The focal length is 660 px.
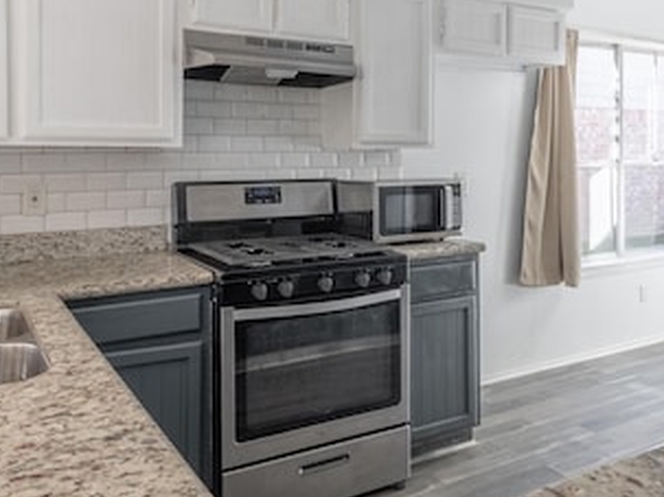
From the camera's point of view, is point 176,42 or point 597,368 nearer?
point 176,42

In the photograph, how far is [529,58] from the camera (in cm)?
335

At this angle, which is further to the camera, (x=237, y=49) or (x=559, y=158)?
(x=559, y=158)

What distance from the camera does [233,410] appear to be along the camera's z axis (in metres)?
2.40

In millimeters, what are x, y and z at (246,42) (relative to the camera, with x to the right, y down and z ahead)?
(-334, -816, 2543)

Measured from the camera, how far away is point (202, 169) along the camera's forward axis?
2.95 metres

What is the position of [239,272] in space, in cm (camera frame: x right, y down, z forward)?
(-32, 8, 236)

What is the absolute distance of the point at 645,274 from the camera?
15.3ft

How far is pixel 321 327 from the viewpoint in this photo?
100 inches

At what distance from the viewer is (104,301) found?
218 cm

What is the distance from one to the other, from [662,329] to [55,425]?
469 cm

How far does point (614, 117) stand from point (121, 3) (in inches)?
136

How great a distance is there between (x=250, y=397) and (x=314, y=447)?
34 centimetres

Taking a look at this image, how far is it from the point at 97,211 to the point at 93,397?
1707mm

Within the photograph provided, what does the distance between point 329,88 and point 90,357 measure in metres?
1.99

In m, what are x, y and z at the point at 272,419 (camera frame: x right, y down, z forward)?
(-0.21, 0.61, 2.49)

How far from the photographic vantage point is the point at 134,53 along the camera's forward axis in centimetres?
246

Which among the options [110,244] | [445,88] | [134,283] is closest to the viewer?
[134,283]

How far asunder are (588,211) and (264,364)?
2.87 meters

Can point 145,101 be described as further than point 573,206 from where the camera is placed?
No

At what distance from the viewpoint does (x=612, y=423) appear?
341cm

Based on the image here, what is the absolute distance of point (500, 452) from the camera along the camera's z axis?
3130mm

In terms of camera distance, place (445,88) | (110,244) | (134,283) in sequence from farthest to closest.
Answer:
(445,88) → (110,244) → (134,283)
